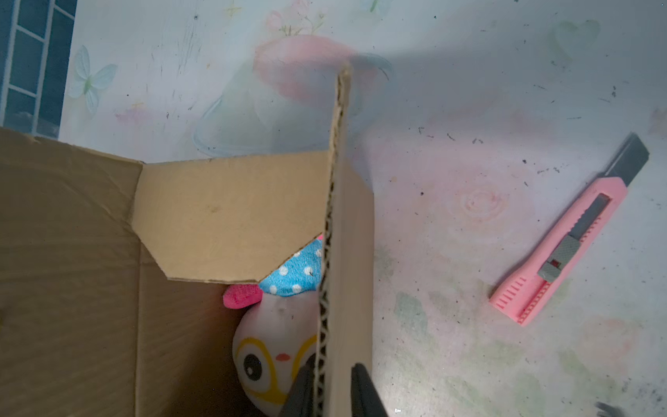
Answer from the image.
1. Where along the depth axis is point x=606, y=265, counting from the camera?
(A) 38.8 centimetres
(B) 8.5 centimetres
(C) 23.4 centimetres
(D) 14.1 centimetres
(C) 23.4 centimetres
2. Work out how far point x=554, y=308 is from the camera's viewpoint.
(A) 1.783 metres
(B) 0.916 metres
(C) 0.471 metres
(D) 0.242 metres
(D) 0.242 metres
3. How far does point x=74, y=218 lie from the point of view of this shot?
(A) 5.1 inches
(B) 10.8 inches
(A) 5.1 inches
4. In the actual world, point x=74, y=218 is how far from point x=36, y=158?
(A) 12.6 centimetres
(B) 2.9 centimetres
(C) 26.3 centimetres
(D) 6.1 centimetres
(B) 2.9 centimetres
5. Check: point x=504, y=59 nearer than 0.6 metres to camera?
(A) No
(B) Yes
(B) Yes
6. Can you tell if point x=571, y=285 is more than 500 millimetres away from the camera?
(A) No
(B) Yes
(A) No
